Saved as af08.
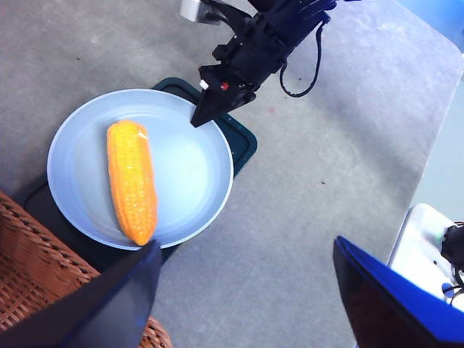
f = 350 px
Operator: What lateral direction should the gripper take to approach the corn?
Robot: left
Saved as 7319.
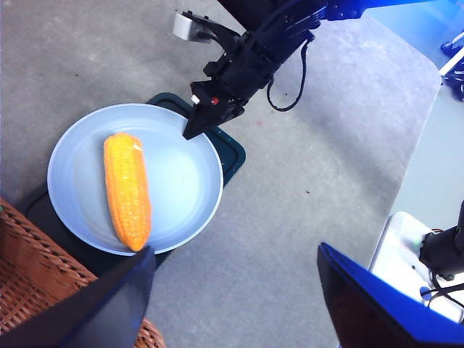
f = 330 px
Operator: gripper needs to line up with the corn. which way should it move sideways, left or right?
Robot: left
